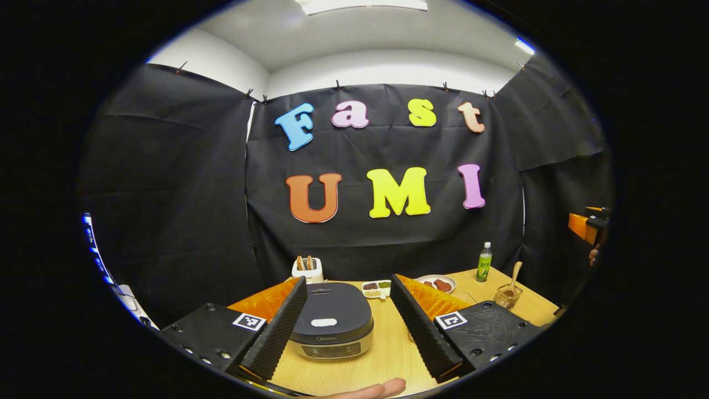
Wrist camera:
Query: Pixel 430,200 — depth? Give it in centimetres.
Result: 87.4 cm
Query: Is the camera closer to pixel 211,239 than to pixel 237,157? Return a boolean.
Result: true
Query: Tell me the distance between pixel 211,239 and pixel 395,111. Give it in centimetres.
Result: 128.9 cm
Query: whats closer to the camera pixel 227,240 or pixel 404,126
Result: pixel 227,240
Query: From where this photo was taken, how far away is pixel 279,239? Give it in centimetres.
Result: 90.6 cm
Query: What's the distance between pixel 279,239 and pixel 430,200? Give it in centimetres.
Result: 85.4 cm
